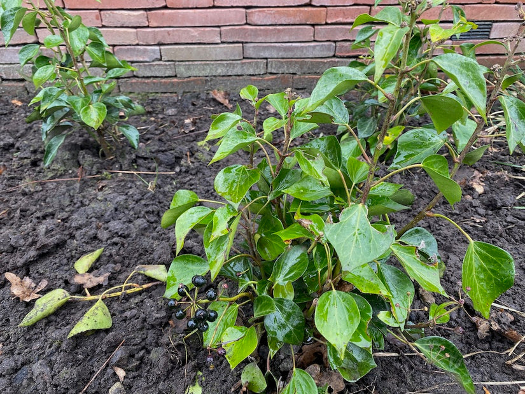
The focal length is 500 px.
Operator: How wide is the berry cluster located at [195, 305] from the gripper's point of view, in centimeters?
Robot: 5.0
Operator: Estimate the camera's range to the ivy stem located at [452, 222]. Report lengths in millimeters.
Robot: 494
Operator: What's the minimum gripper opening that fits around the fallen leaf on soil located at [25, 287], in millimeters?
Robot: 32
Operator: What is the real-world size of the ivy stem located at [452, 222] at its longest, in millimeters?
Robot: 56
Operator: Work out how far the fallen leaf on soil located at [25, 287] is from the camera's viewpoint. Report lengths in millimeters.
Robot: 671
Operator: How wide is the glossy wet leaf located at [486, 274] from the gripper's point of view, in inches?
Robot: 2.0
